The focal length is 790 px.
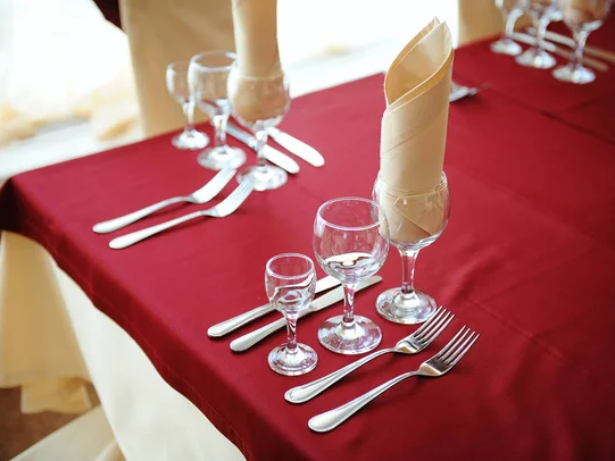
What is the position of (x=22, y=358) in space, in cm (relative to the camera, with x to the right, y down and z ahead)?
(-48, 21, 134)

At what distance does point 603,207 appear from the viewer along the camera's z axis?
1160 millimetres

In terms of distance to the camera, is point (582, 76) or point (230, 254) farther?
point (582, 76)

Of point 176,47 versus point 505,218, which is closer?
point 505,218

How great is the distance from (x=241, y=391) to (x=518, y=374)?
0.30 meters

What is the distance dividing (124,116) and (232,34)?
0.61 metres

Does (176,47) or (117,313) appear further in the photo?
(176,47)

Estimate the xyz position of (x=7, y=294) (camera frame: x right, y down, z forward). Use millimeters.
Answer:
(-484, 104, 1287)

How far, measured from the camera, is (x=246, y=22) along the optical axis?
3.74ft

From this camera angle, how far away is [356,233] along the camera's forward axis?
0.84 metres

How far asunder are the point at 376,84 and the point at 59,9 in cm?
104

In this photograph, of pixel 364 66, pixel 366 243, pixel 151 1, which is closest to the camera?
pixel 366 243

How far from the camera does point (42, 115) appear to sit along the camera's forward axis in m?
2.26

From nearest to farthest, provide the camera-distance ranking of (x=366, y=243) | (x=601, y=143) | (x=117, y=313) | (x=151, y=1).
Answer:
1. (x=366, y=243)
2. (x=117, y=313)
3. (x=601, y=143)
4. (x=151, y=1)

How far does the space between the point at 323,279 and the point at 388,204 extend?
143 millimetres

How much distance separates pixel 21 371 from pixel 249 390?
684mm

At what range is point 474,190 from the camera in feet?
3.94

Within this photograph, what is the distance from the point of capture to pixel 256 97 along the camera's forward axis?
117 centimetres

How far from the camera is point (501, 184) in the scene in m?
1.22

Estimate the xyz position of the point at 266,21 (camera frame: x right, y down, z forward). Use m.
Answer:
(-0.06, -0.30, 1.14)

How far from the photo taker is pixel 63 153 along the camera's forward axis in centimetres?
220

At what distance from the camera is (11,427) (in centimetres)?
188

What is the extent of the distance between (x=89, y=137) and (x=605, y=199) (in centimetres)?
156
